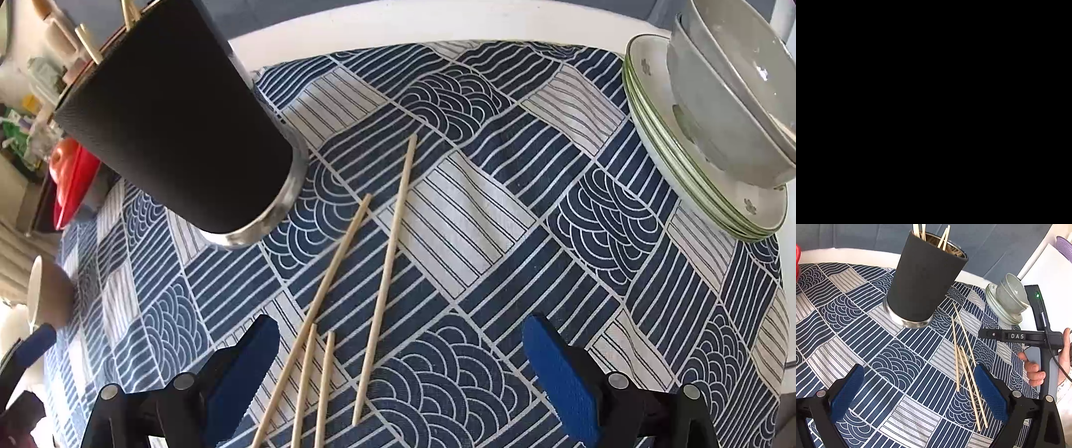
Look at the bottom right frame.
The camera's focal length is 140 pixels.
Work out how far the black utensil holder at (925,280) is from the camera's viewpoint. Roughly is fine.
Approx. 19 cm
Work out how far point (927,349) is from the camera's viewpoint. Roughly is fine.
Approx. 26 cm
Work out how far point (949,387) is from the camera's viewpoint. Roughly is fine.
Approx. 24 cm
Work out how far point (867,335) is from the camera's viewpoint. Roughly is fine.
Approx. 22 cm
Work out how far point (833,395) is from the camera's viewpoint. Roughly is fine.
Approx. 6 cm
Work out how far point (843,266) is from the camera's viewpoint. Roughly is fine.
Approx. 27 cm
